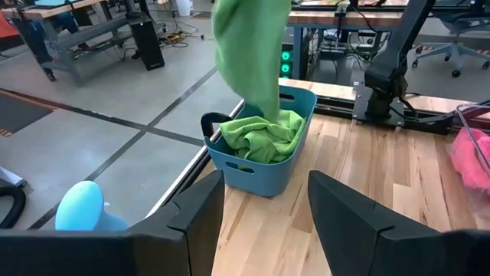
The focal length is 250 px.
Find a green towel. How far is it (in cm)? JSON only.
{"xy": [264, 141], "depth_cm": 53.2}
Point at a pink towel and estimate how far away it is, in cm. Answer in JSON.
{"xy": [468, 165], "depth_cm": 48.8}
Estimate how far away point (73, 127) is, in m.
2.32
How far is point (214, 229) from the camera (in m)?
0.09
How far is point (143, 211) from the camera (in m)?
1.53
